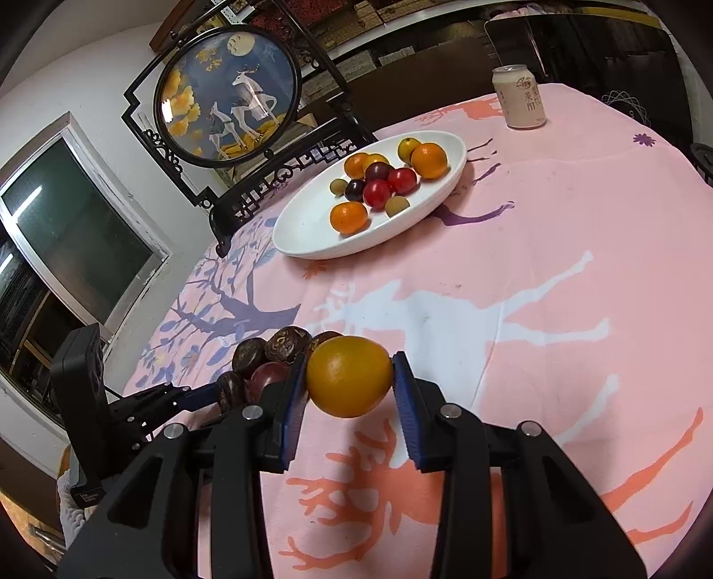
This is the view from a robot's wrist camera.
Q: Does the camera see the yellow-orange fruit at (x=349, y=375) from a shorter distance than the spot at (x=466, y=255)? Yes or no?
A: Yes.
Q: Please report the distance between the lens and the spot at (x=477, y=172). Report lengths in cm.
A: 25.3 centimetres.
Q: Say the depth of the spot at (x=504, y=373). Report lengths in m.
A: 0.125 metres.
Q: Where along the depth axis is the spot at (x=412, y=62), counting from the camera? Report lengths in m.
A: 0.788 metres.
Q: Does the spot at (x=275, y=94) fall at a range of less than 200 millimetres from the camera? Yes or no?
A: No.
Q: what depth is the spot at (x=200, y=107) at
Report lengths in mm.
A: 384 millimetres.
